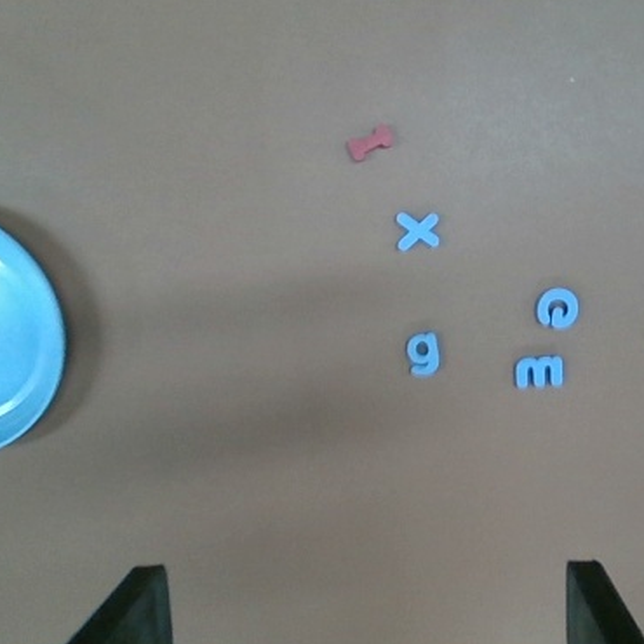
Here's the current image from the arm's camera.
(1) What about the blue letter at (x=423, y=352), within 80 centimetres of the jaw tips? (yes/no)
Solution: Yes.
